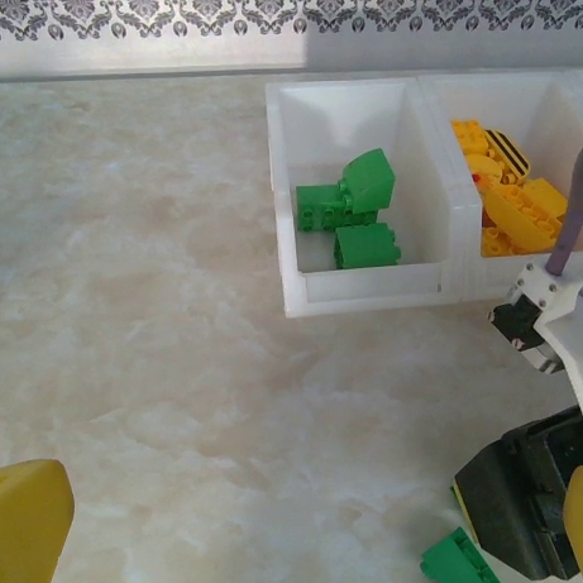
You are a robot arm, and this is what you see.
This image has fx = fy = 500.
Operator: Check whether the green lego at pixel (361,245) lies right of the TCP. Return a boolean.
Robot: True
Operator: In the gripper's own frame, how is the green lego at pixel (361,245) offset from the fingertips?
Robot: Right 3.1 centimeters / down 4.5 centimeters / forward 27.0 centimeters
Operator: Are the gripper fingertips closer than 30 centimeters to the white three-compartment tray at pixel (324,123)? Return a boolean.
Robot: False
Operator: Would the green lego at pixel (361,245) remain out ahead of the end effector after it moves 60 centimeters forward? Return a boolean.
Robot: False
